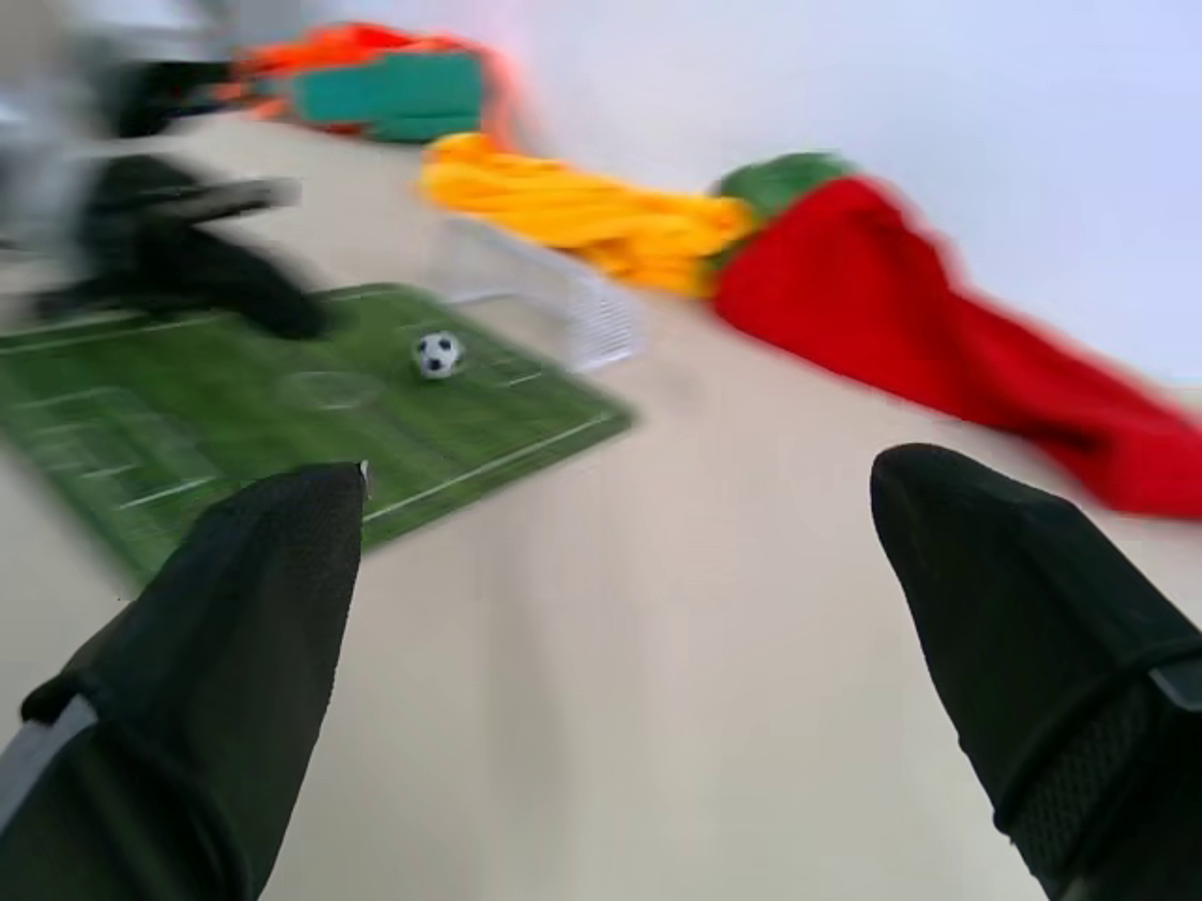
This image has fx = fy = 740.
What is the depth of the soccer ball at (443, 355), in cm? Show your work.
Physical size ≈ 2.4 cm
Edge pixels: (416, 355), (462, 355)
Size in pixels = 462 - 416 = 46 px
Distance = focal length × physical size / size in pixels = 740 × 2.4 / 46 = 38.6 cm
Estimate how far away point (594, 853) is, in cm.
17.5
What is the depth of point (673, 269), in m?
0.59
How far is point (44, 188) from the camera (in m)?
0.29
